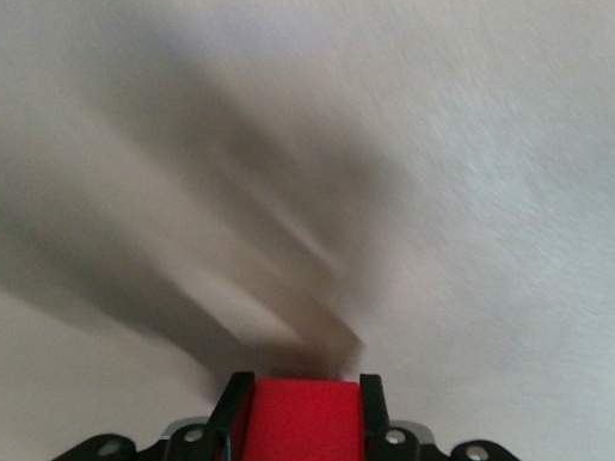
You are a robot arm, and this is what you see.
- How far is the red cube @ (x=301, y=444) from where the picture was taken, in cm?
= 13.9
- Estimate depth: pixel (x=54, y=356). In cm, please.
= 16.7
- Please report the distance between the lens and pixel (x=42, y=432). In cm, please.
= 18.6
- So how far away from us is pixel (x=247, y=196) in this picture, in cm?
= 13.7
- How far is pixel (x=104, y=11) from me, looking through this camera, in cm?
= 11.5
- Is the distance from the camera to pixel (x=133, y=392) smaller than the distance from the camera to pixel (x=20, y=174)? Return a boolean.
= False
